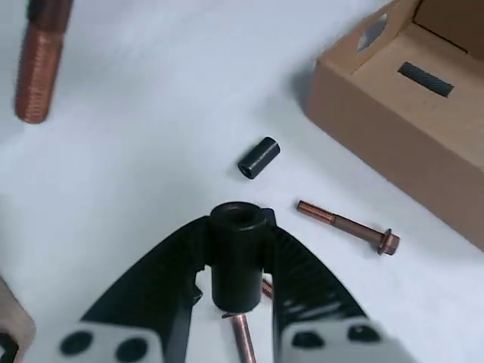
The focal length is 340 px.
Since the loose sleeve @ (259,158) won't move, the loose bolt must go to the left in the image to meet it.
The vertical direction in the picture that takes the loose sleeve @ (259,158) to the black sleeve @ (238,253) is down.
If the bolt shaft were picked up and set down at the loose bolt, it would have traveled across the image to the right.
Left/right direction to push the black sleeve @ (238,253) to the loose bolt: right.
